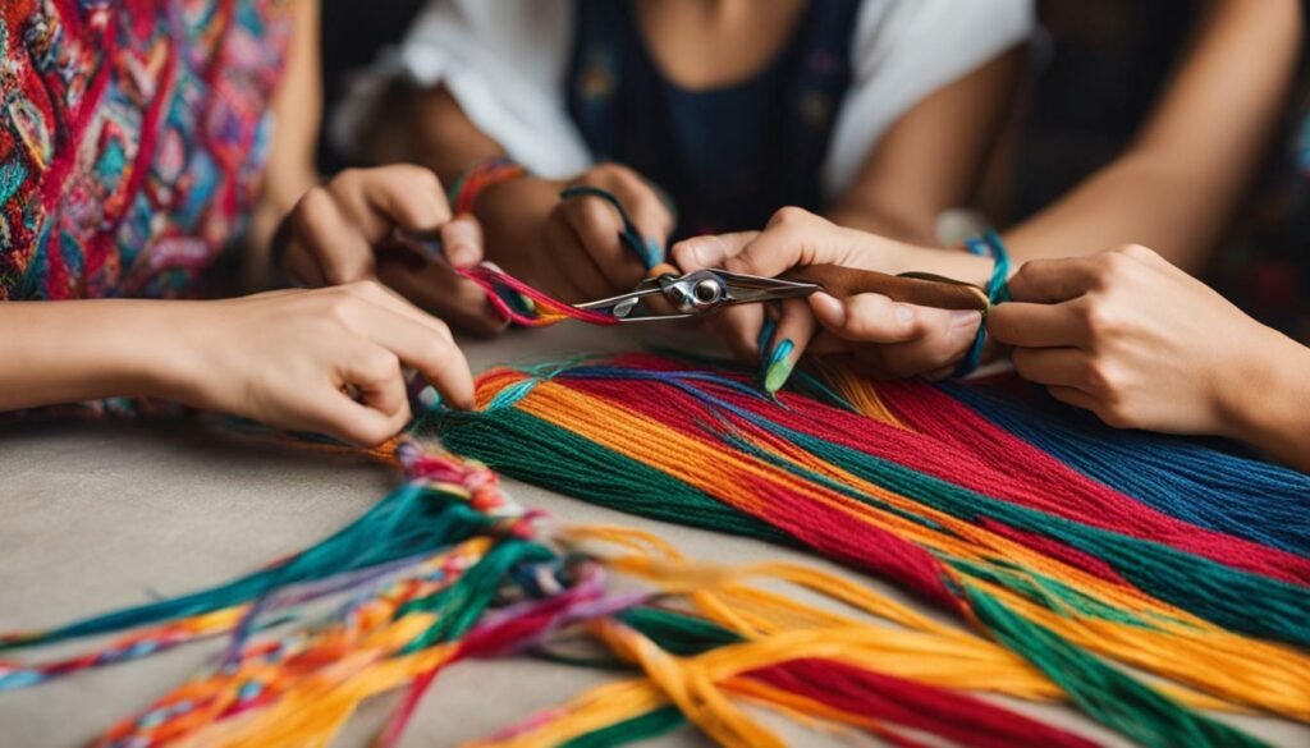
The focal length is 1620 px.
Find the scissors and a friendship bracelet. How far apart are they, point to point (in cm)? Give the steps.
Scissors: at (781, 288), depth ≈ 65.8 cm
Friendship bracelet: at (992, 292), depth ≈ 68.1 cm
Gap across the image ≈ 9.0 cm
Depth gap = 68.1 - 65.8 = 2.3 cm
Straight-line distance = √(gap across the image² + depth gap²) = √(9.0² + 2.3²) = 9.3 cm
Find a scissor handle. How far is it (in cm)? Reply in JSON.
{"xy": [892, 285], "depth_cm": 65.5}
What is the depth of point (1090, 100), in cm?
99.7
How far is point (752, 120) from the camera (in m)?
0.989
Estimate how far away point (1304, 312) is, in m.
0.825
